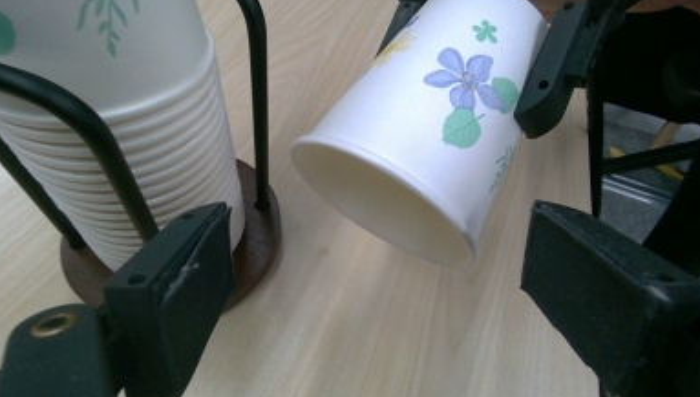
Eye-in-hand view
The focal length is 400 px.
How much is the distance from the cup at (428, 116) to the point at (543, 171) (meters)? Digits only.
0.219
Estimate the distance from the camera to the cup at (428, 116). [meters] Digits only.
0.109
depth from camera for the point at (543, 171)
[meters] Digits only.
0.292
